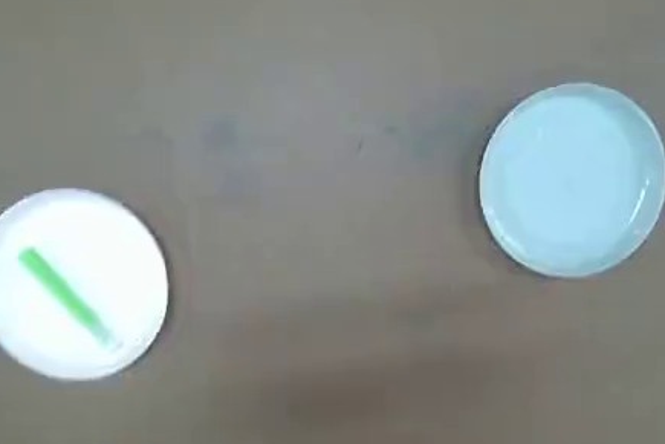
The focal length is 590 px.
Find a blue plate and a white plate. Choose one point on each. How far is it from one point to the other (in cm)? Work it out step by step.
Blue plate: pixel (574, 181), depth ~ 58.2 cm
White plate: pixel (120, 257), depth ~ 57.3 cm
Gap in the image plane ~ 45.1 cm
Depth gap = 58.2 - 57.3 = 0.9 cm
Distance = sqrt(gap in the image plane**2 + depth gap**2) = sqrt(45.1**2 + 0.9**2) = 45.1 cm
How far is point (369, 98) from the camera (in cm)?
56.9
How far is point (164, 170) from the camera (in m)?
0.57
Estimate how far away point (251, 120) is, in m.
0.57
